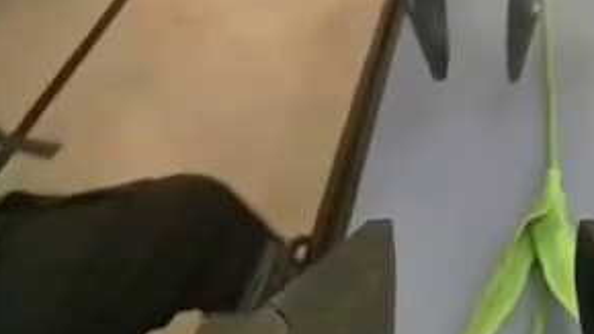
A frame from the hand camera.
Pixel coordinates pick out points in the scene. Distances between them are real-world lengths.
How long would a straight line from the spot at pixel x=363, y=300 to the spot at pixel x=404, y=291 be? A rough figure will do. about 0.23 metres
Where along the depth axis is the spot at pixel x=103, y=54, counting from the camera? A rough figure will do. about 2.34 metres
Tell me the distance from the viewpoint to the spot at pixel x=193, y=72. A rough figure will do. about 2.06 metres
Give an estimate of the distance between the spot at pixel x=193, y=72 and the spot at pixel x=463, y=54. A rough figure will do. about 1.72 metres
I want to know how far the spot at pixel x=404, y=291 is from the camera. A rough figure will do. about 0.30 metres
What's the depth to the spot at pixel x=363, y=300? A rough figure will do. about 0.08 metres
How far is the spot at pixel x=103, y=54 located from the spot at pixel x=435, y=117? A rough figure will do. about 2.12 metres
